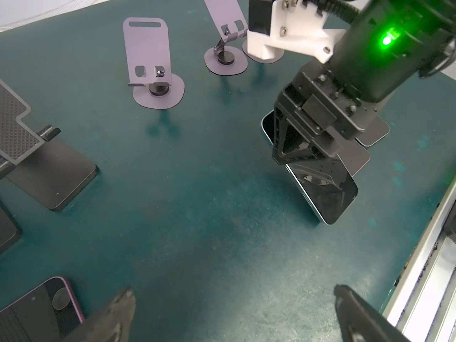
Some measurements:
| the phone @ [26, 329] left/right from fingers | 19.3 cm left. |
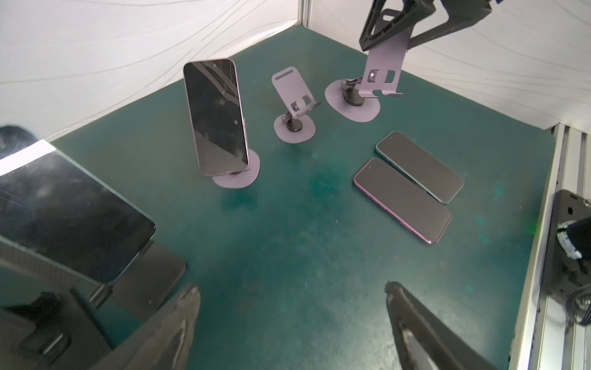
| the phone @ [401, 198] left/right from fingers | 18.1 cm right. |
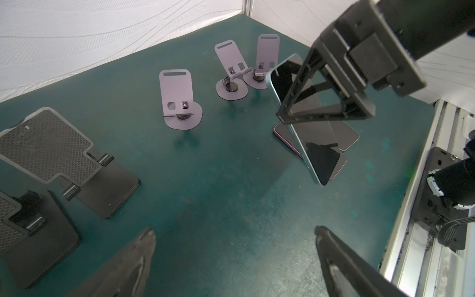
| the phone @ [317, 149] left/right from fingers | 10.8 cm right. |
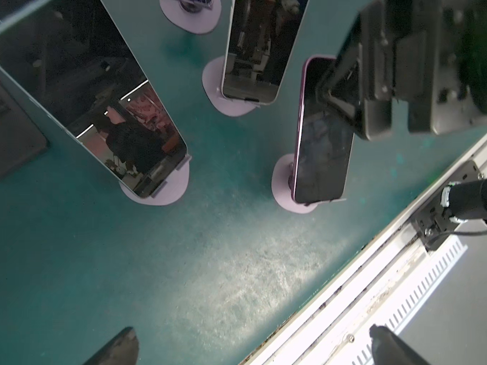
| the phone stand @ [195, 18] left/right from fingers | 7.8 cm left. |
